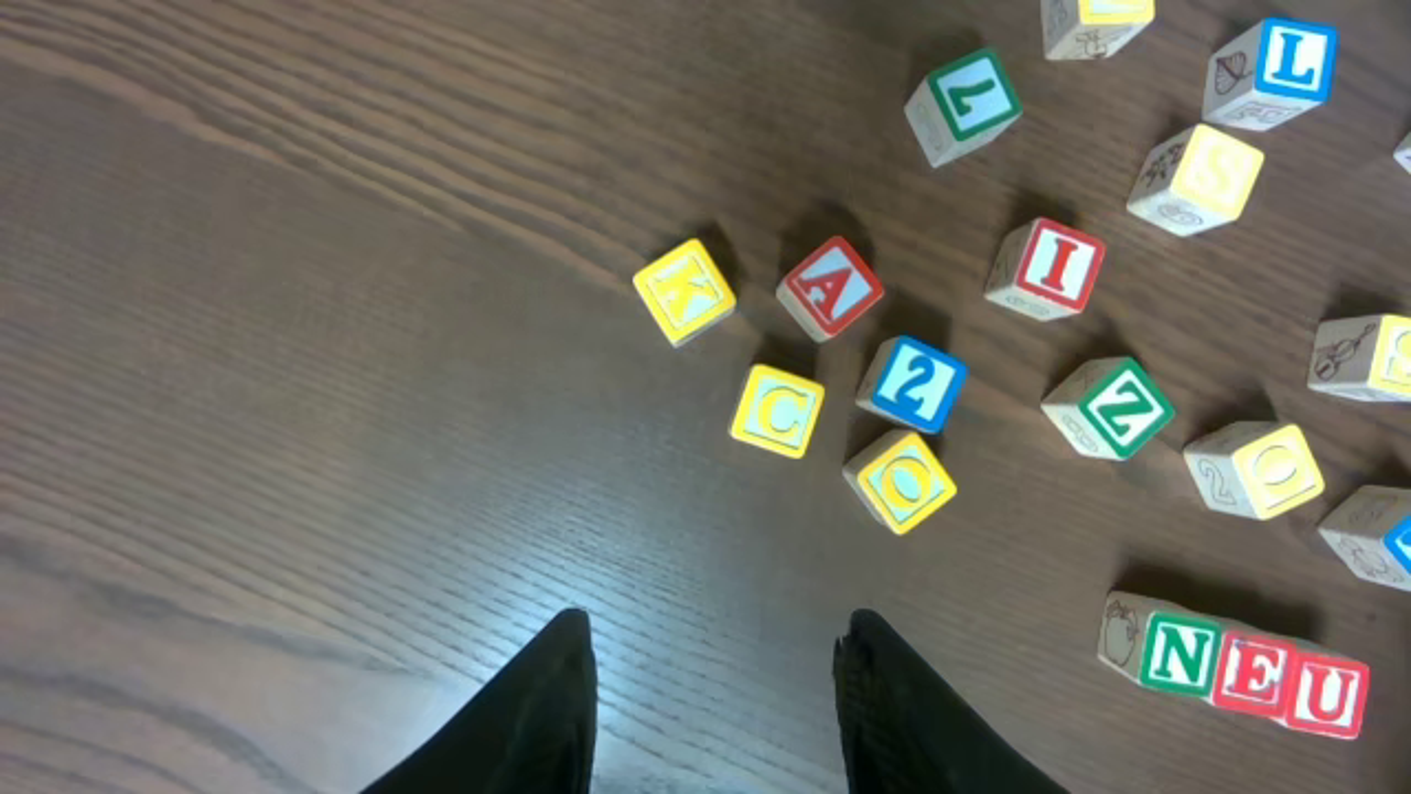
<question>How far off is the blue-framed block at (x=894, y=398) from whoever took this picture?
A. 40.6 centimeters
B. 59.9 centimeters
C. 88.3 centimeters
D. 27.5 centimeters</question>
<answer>D</answer>
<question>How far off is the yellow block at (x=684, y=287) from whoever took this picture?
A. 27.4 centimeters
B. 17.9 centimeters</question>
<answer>A</answer>
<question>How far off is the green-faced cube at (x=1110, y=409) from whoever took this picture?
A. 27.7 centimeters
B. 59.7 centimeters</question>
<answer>A</answer>
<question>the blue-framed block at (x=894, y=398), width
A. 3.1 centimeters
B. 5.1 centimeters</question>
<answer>A</answer>
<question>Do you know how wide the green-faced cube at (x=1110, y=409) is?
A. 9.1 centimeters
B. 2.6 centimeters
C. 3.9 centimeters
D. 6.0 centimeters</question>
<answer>C</answer>
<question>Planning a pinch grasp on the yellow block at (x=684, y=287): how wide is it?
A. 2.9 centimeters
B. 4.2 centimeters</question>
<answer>A</answer>
